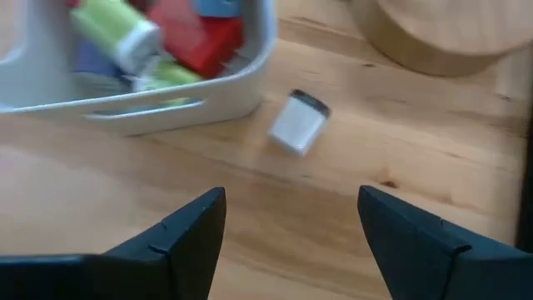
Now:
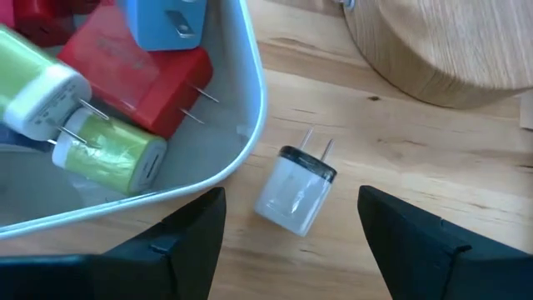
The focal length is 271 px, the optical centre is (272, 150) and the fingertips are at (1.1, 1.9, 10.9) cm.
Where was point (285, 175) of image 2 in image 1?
[291, 107]
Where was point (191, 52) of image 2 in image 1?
[231, 20]
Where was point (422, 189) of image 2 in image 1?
[405, 139]
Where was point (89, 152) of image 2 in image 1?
[157, 83]
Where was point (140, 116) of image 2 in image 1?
[192, 61]
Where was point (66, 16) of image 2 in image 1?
out of view
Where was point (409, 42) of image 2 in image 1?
[395, 17]
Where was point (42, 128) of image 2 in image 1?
[132, 62]
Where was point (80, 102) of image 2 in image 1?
[155, 50]
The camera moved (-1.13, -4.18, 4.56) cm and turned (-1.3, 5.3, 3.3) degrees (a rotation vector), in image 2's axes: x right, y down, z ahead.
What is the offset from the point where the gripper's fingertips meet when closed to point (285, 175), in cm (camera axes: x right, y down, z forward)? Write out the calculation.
In image 1: (291, 107)
Lens distortion: small
Corrected for the turn = (291, 107) rotated by (1.3, -5.3, -3.3) degrees = (263, 100)
Parallax in y = 100 - 175 = -75 px
Pixels from centre = 100 - 150 = -50 px
Depth = (focal length × move down - pixels from centre × move ahead) / parallax = (271 × (-4.18) - (-50) × 4.56) / (-75) = (-1132.78 - (-228)) / (-75) = -904.78 / (-75) = 12.1 cm
Right of the camera = (x - centre x) × depth / focal length = (285 - 272) × 12.1 / 271 = 0.6 cm
Down from the camera = (y - centre y) × depth / focal length = (175 - 150) × 12.1 / 271 = 1.1 cm
Offset = (right, down, depth) - fingertips = (0.6, 1.1, 12.1) - (1.1, 1.9, 10.9) = (-0.5, -0.8, 1.2) cm
Between the fingers? maybe
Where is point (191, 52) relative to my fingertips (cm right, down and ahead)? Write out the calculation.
In image 1: (231, 20)
Lens distortion: small
Corrected for the turn = (231, 20) rotated by (1.3, -5.3, -3.3) degrees = (196, 13)
Parallax in y = 13 - 52 = -39 px
Pixels from centre = 13 - 150 = -137 px
Depth = (focal length × move down - pixels from centre × move ahead) / parallax = (271 × (-4.18) - (-137) × 4.56) / (-39) = (-1132.78 - (-624.72)) / (-39) = -508.06 / (-39) = 13.0 cm
Right of the camera = (x - centre x) × depth / focal length = (191 - 272) × 13.0 / 271 = -3.9 cm
Down from the camera = (y - centre y) × depth / focal length = (52 - 150) × 13.0 / 271 = -4.7 cm
Offset = (right, down, depth) - fingertips = (-3.9, -4.7, 13.0) - (1.1, 1.9, 10.9) = (-5.0, -6.6, 2.1) cm
Between the fingers? no
